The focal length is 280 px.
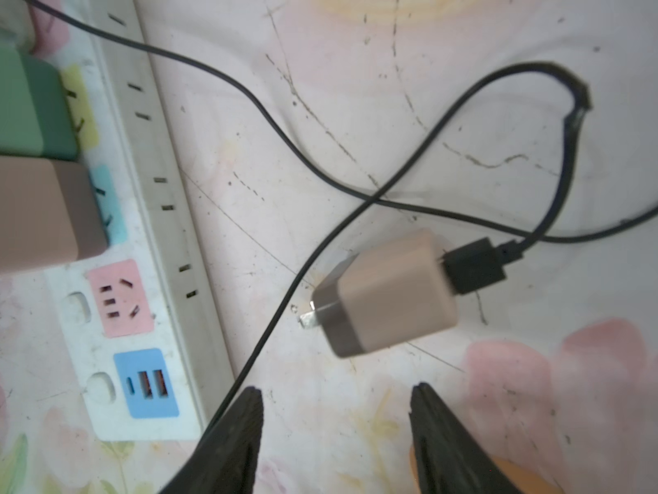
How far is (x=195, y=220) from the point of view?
0.15m

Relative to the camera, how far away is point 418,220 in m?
0.12

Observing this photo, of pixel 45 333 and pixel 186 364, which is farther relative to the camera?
pixel 45 333

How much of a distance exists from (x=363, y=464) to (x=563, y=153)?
16.3 cm

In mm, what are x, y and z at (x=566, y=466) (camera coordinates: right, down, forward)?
(103, 88, 119)

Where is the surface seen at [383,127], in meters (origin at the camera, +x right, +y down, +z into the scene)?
(0.023, -0.047, 0.116)

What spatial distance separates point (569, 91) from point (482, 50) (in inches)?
1.34

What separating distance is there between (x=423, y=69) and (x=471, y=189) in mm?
48

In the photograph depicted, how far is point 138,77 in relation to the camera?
0.13 metres

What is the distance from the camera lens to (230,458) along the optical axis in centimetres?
7.0

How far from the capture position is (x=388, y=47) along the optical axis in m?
0.11

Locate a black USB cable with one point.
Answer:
(473, 267)

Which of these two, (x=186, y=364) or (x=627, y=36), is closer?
(x=627, y=36)

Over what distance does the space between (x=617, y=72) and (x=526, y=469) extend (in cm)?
15.3

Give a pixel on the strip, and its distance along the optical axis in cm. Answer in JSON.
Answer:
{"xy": [165, 240], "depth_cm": 13.2}

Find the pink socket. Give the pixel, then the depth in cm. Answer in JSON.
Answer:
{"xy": [119, 298], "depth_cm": 13.7}

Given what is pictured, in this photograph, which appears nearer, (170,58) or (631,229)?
(631,229)

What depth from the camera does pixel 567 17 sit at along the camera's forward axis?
95mm

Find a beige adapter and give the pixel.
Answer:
(387, 299)

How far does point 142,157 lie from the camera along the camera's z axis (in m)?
0.13

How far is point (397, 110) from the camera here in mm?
114
